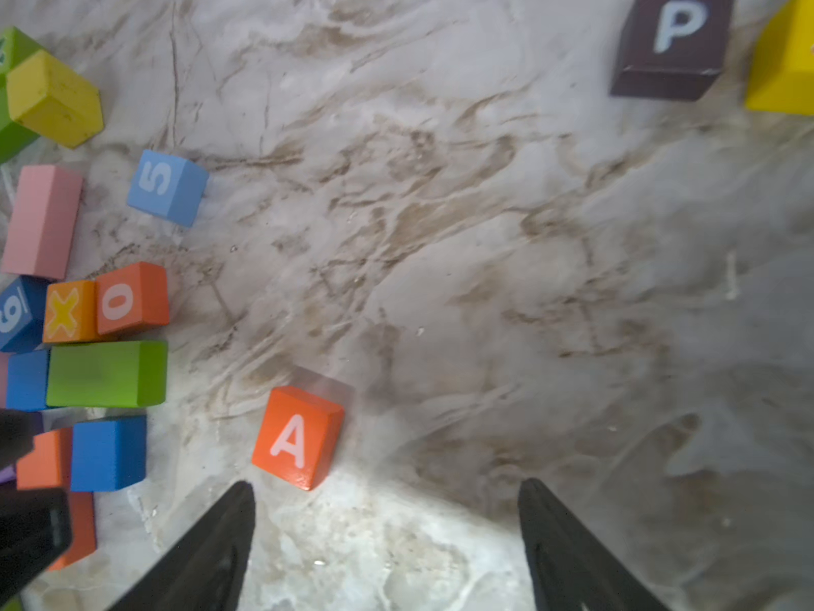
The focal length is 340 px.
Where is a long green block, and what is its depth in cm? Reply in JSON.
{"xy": [111, 374], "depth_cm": 16.4}
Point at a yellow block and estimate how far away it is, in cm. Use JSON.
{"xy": [54, 100], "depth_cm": 18.4}
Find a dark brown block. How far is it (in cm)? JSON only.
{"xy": [674, 32], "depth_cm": 11.9}
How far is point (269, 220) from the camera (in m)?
0.17
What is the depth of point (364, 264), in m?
0.15
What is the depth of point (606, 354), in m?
0.13
